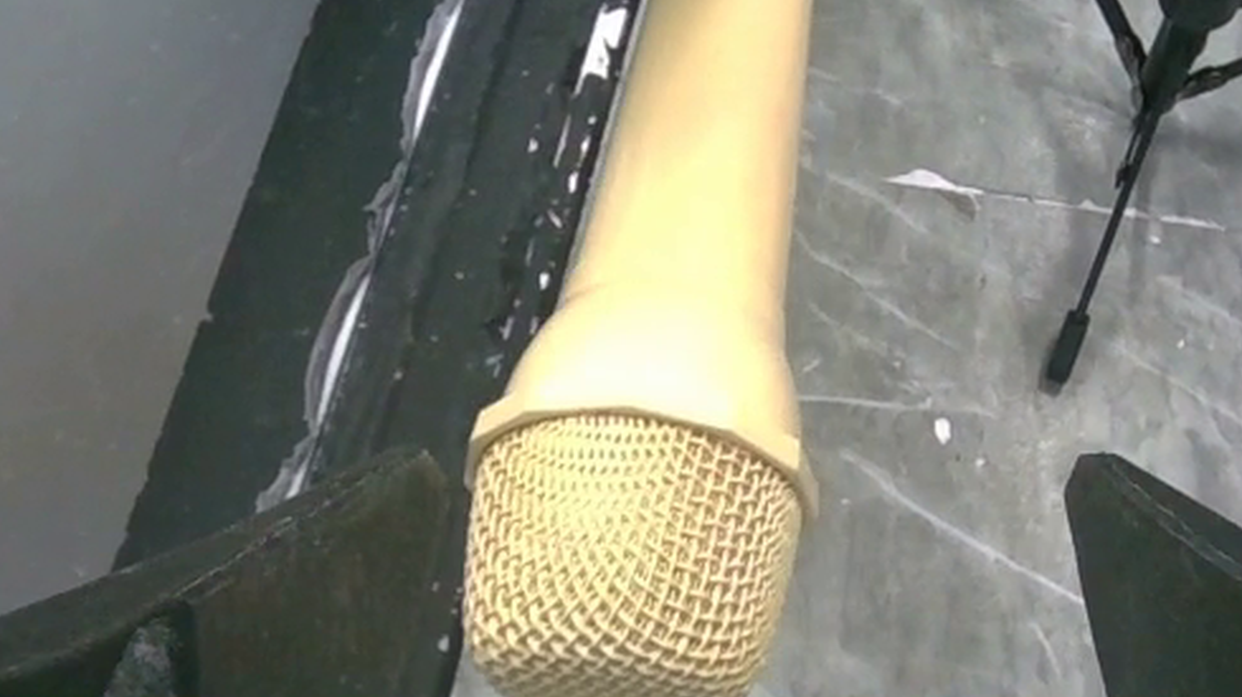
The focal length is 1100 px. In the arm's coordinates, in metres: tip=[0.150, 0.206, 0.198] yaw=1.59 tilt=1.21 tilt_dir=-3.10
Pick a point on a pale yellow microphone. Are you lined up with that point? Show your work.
Pale yellow microphone: at (645, 503)
Where the gripper would land if lowered straight down: (745, 482)
Offset right in the picture ≈ -0.011 m
Offset up in the picture ≈ -0.005 m
Picture right, in the arm's axes = (cos(yaw), sin(yaw)) = (cos(1.59), sin(1.59)) = (-0.019, 1.000)
Picture up, in the arm's axes = (-sin(yaw), cos(yaw)) = (-1.000, -0.019)
Move = offset right × picture right + offset up × picture up = -0.011 × (-0.019, 1.000) + (-0.005) × (-1.000, -0.019) = (0.005, -0.011) m
Target = tip + move = (0.150, 0.206) + (0.005, -0.011) = (0.155, 0.195) m
Distance to move = √(0.005² + (-0.011)²) = 0.012 m
Lined up (within 0.02 m)? 0.012 < 0.02, so yes
